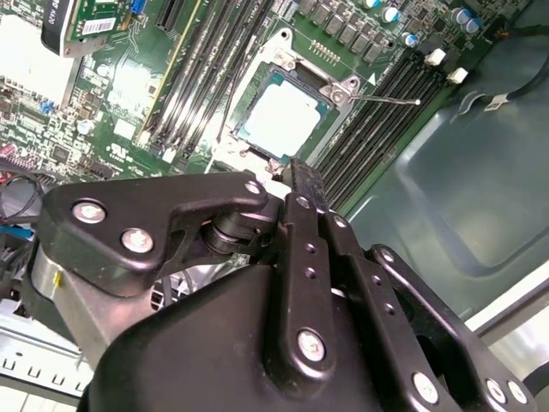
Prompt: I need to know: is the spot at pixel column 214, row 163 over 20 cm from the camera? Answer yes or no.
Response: Yes.

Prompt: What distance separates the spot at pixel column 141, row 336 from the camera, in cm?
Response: 5.9

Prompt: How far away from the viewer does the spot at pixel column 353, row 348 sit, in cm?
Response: 7.9

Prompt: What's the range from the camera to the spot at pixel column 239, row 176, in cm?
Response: 12.0

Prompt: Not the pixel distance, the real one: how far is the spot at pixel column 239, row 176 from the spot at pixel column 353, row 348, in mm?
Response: 67

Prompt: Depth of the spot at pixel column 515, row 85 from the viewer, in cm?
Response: 19.1

